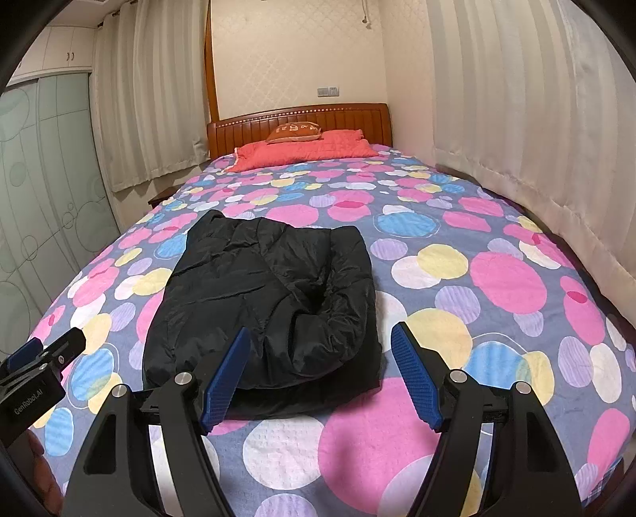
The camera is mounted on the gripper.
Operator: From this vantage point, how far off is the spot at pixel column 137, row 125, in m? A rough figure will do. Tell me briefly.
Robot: Somewhere near 1.4 meters.
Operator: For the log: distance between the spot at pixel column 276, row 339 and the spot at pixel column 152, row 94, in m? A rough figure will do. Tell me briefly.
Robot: Approximately 2.3 meters.
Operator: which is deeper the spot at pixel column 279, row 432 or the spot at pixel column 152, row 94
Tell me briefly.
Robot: The spot at pixel column 152, row 94, by depth.
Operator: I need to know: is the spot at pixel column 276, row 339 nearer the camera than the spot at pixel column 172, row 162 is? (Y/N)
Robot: Y.
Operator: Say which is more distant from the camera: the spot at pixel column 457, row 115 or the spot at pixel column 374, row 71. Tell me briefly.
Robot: Farther: the spot at pixel column 374, row 71
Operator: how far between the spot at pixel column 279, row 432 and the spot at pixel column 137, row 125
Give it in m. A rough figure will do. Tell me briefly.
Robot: My estimate is 2.3 meters.
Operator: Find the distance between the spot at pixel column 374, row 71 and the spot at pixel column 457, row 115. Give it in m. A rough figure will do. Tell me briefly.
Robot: They're about 1.2 meters apart.
